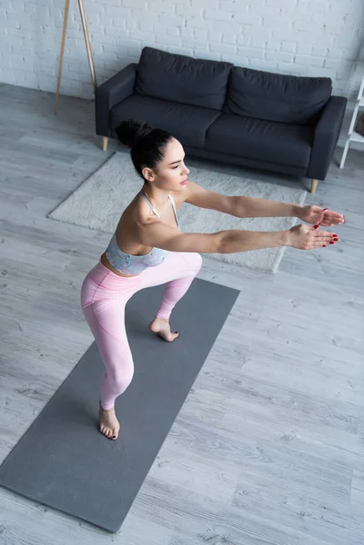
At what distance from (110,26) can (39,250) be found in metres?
2.44

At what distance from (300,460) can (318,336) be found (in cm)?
77

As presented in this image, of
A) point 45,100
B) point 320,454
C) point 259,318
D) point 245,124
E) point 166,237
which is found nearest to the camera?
point 166,237

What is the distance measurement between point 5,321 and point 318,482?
5.44 ft

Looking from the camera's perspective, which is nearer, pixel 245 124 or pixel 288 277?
pixel 288 277

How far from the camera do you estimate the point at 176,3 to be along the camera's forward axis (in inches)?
176

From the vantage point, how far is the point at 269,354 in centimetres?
277

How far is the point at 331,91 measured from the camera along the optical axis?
430 cm

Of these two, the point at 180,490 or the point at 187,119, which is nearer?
the point at 180,490

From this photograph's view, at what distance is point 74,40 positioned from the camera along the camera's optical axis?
4957 millimetres

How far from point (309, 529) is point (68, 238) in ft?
7.00

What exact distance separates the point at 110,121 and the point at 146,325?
1.96 meters

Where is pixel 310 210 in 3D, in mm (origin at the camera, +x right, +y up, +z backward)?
(444, 215, -1937)

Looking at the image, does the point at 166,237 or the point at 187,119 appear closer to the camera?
the point at 166,237

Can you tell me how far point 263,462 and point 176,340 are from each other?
0.77 m

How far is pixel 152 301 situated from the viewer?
3020mm

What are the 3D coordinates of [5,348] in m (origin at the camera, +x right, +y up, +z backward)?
(-0.85, -0.36, -2.69)

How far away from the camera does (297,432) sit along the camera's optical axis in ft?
7.91

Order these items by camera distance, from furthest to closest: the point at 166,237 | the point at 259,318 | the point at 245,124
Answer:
the point at 245,124 > the point at 259,318 > the point at 166,237

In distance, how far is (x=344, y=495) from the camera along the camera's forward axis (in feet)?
7.20

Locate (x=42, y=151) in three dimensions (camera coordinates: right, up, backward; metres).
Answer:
(-1.08, 0.94, -4.35)

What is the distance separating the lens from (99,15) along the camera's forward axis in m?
4.74

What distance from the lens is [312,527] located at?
2.09 m
